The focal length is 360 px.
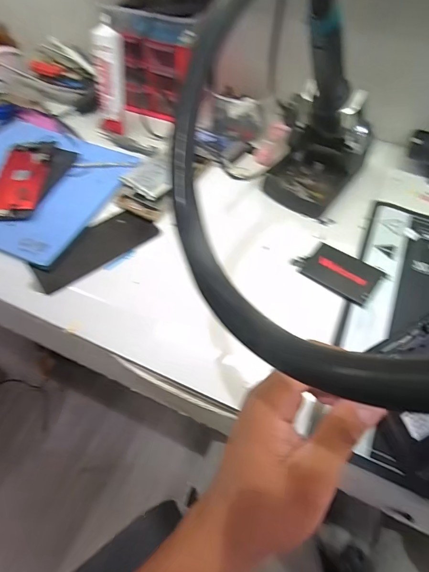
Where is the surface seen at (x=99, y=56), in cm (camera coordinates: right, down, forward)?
(-16.3, -32.6, 51.5)

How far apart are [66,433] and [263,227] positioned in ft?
3.064

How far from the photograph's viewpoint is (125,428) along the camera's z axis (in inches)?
41.74

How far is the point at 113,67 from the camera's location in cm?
52.2

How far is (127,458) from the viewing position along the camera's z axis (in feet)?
3.447

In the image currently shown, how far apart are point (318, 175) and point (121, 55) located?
1.089 ft

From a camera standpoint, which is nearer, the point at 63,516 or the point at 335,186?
the point at 335,186

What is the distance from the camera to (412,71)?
0.515m

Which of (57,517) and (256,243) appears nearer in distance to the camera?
(256,243)

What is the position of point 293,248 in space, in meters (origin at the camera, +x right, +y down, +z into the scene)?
(0.098, -0.048, 0.455)

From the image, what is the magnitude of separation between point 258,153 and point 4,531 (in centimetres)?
113.0

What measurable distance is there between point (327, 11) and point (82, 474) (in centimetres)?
116.7

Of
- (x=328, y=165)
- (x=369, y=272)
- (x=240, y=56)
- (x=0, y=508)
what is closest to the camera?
(x=369, y=272)

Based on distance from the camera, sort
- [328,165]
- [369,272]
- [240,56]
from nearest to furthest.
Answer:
[369,272]
[328,165]
[240,56]

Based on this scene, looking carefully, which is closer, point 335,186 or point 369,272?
point 369,272

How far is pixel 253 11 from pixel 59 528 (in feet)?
4.123

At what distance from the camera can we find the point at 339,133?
17.46 inches

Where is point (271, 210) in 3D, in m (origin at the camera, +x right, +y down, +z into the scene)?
(0.077, -0.102, 0.491)

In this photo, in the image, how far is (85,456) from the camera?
1055 mm

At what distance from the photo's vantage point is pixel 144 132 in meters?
0.574

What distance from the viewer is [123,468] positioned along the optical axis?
1.045m

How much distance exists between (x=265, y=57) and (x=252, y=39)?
0.032 m

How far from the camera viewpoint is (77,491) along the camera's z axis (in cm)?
102.7
